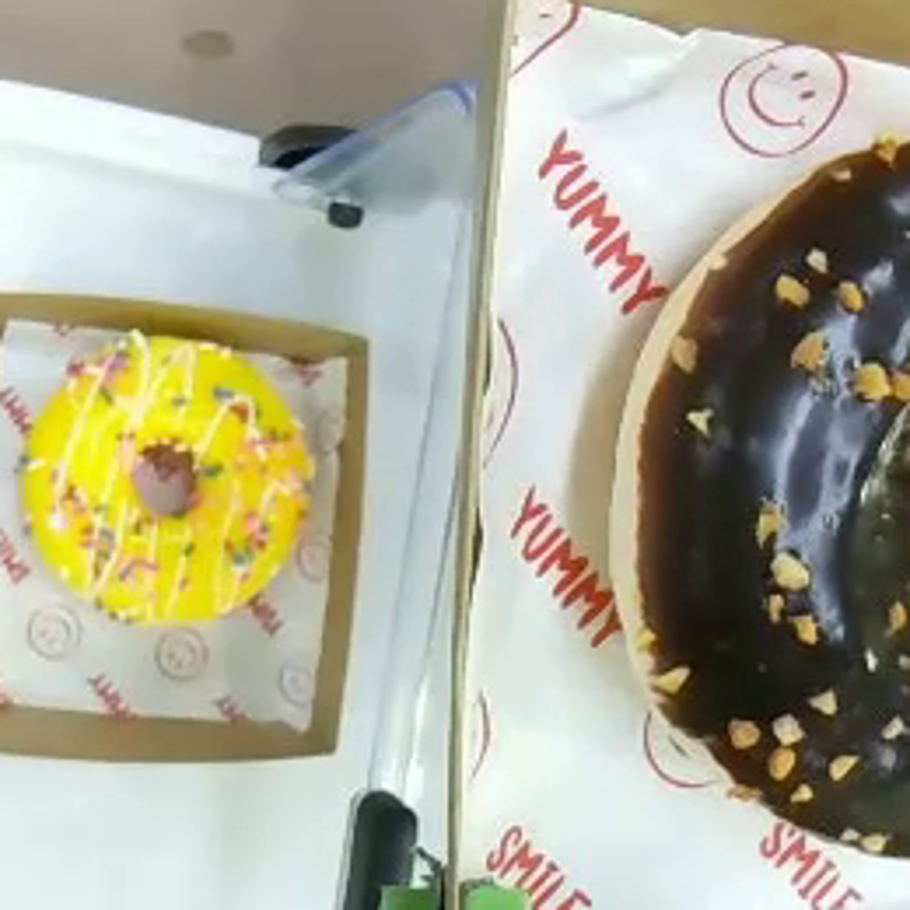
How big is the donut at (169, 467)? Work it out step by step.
Real size: about 9.2 cm
Opposite edges: (27, 458), (307, 505)
Apparent size = sqrt((307 - 27)^2 + (505 - 458)^2) = 284 px
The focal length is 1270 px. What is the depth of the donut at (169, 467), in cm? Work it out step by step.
Depth = focal length * real size / apparent size = 1270 * 9.2 / 284 = 41.1 cm
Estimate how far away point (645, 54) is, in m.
0.157
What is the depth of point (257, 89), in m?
0.423
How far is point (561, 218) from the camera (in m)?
0.159
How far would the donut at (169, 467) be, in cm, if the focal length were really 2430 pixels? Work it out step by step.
Depth = focal length * real size / apparent size = 2430 * 9.2 / 284 = 78.7 cm
